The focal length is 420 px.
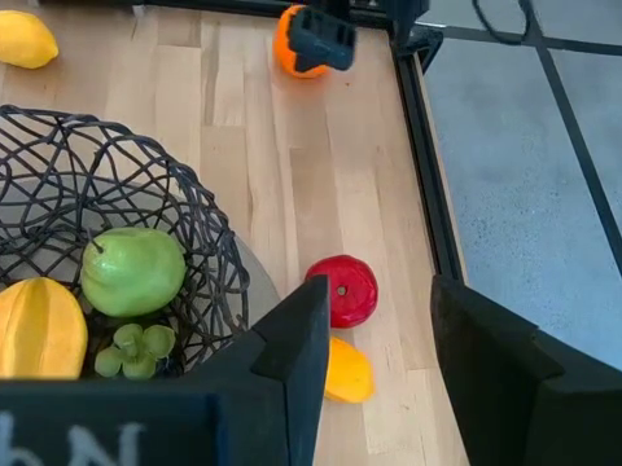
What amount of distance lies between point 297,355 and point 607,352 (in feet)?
5.353

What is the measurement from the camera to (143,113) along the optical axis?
0.454 metres

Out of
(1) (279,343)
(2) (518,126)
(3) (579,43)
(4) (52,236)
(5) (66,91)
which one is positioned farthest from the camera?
(3) (579,43)

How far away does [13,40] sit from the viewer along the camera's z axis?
1.364 ft

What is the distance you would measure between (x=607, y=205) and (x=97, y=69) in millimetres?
1745

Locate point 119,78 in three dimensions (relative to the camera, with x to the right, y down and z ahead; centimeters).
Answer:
(-20.8, -16.9, 46.4)

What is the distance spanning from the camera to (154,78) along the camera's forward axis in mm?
473

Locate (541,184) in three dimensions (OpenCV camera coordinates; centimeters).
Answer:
(85.6, -18.1, 151.1)

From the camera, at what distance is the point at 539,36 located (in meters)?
1.824

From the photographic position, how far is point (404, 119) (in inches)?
20.42

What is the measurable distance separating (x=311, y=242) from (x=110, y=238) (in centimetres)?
19.6

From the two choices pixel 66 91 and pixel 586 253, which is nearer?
pixel 66 91

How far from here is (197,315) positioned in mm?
366

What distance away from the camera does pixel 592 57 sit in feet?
6.069

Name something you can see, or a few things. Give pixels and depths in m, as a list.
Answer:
- red apple (341, 291): 0.368 m
- small orange-yellow fruit (350, 370): 0.356 m

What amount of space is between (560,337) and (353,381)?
1.245 meters

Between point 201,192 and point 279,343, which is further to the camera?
point 201,192

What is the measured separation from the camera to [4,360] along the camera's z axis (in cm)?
27.6
